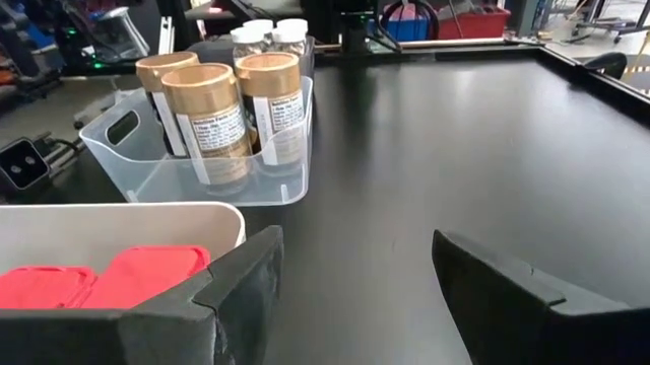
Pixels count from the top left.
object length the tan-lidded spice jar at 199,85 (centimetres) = 11.0
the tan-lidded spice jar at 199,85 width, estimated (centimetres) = 5.2
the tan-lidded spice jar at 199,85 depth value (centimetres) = 25.8
